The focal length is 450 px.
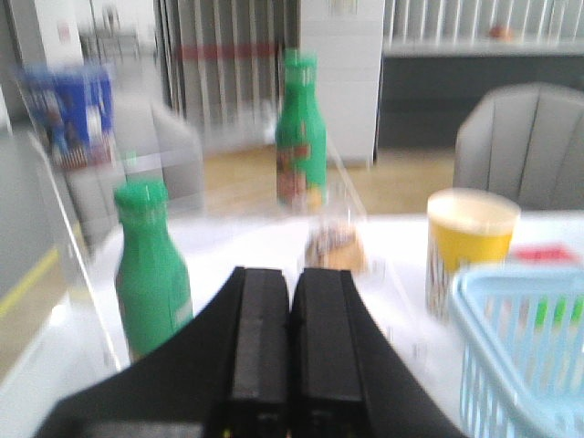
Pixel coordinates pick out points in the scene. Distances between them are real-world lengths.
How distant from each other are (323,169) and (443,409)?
317mm

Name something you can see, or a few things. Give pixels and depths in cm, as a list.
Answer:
- basket (520, 357): 50.0 cm
- yellow cup (470, 241): 59.1 cm
- bread (335, 249): 55.3 cm

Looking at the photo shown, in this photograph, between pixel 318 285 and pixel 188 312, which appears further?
pixel 188 312

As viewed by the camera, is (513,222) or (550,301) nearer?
(550,301)

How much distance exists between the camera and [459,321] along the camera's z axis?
40.7 cm

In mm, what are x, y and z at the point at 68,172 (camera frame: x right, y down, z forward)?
(-230, -27, 463)

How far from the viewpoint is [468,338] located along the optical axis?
0.39 metres

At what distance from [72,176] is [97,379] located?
0.924ft

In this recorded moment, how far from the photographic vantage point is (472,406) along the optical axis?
45.6 cm

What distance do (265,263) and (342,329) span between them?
0.73 metres

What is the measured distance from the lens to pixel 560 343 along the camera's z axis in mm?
494

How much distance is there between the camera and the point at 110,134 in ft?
1.59

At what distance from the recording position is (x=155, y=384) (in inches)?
2.67

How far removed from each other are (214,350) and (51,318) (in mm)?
723

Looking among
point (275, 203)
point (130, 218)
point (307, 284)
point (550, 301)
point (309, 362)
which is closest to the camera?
point (309, 362)

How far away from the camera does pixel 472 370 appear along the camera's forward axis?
44.3 cm

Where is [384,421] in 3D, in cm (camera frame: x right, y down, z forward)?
(1.3, 3.2, 6.5)

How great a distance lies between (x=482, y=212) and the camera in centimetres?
63.5
